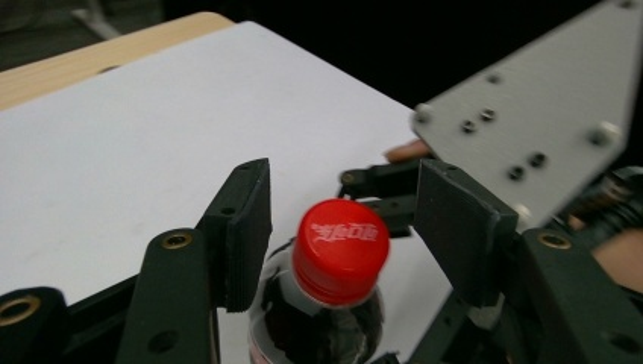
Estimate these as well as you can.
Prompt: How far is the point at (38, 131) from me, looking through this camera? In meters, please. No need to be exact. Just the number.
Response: 0.34

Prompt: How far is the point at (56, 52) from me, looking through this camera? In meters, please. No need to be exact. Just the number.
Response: 1.37

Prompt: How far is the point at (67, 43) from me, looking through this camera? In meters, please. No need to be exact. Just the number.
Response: 1.42

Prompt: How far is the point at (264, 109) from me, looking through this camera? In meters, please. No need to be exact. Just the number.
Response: 0.44

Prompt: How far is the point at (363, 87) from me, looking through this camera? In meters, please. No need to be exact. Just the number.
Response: 0.53

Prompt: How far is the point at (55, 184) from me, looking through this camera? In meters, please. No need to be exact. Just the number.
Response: 0.31

